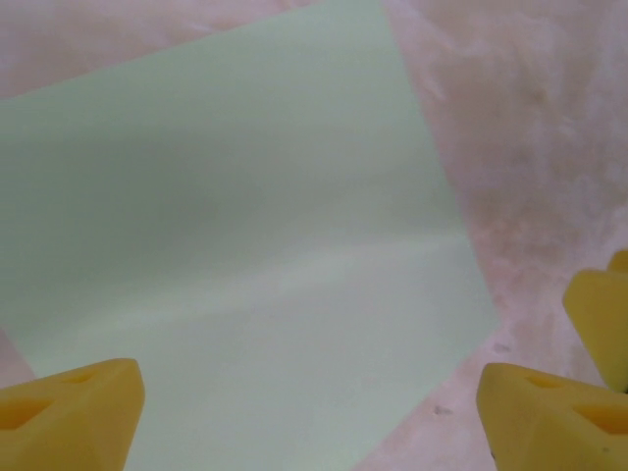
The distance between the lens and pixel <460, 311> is 20.5 centimetres.
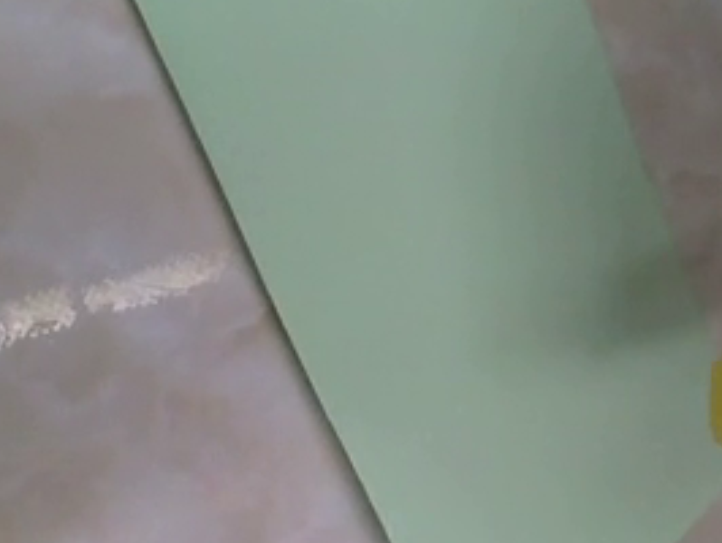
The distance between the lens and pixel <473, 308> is 19.2 centimetres.
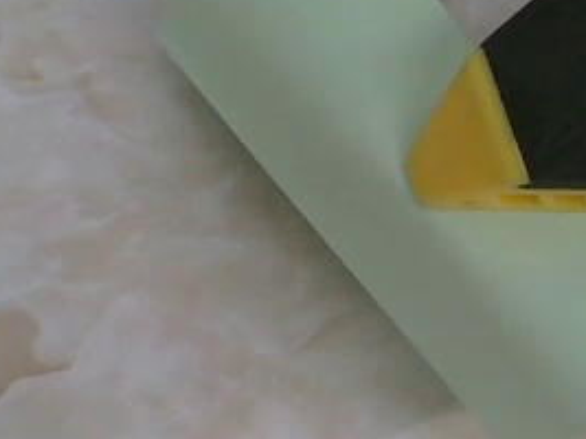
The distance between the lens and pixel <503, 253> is 21.3 centimetres.
